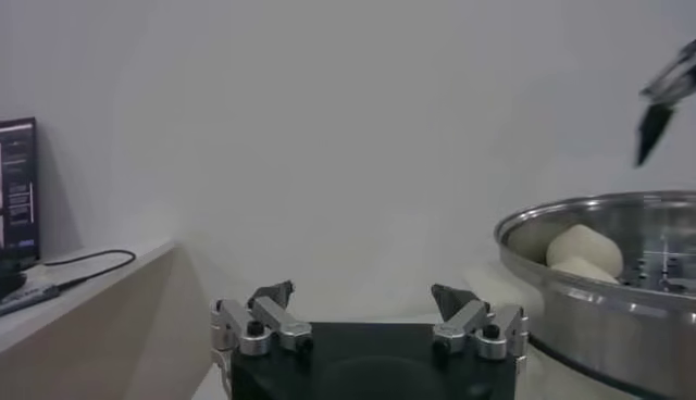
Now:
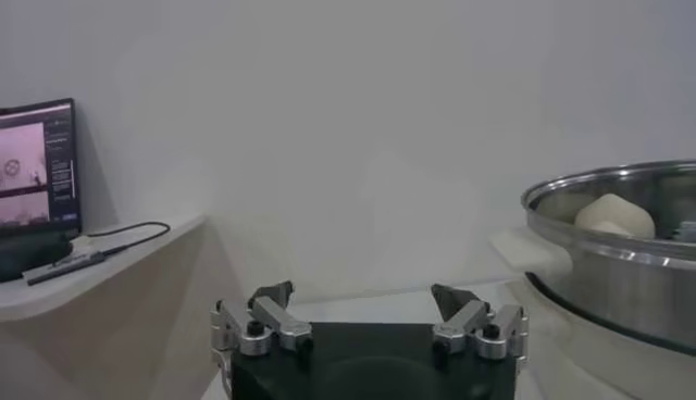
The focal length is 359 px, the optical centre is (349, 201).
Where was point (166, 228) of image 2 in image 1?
[132, 257]
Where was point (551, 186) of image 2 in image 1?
[523, 217]
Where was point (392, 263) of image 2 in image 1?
[368, 288]
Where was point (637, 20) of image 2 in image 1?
[600, 52]
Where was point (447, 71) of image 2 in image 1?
[421, 96]
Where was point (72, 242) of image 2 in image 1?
[26, 273]
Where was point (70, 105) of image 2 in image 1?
[31, 126]
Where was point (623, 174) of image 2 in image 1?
[592, 204]
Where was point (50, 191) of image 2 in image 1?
[6, 216]
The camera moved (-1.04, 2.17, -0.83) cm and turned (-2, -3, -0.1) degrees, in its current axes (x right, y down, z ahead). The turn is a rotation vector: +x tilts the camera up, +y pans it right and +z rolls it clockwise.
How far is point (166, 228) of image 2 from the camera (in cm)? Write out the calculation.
In image 1: (132, 257)
Lens distortion: small
Corrected for the turn = (132, 257) rotated by (2, 3, 0.1) degrees = (158, 242)
Disparity in y = 242 − 228 = 14 px
Pixels from centre = 242 − 201 = 41 px
Depth = (focal length × move down − pixels from centre × move ahead) ÷ disparity = (359 × 2.17 − 41 × (-0.83)) ÷ 14 = (779.03 − (-34.03)) ÷ 14 = 813.06 ÷ 14 = 58.1 cm
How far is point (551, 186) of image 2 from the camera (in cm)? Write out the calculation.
In image 1: (523, 217)
Lens distortion: small
Corrected for the turn = (523, 217) rotated by (2, 3, 0.1) degrees = (547, 205)
Disparity in y = 205 − 186 = 19 px
Pixels from centre = 205 − 201 = 4 px
Depth = (focal length × move down − pixels from centre × move ahead) ÷ disparity = (359 × 2.17 − 4 × (-0.83)) ÷ 19 = (779.03 − (-3.32)) ÷ 19 = 782.35 ÷ 19 = 41.2 cm
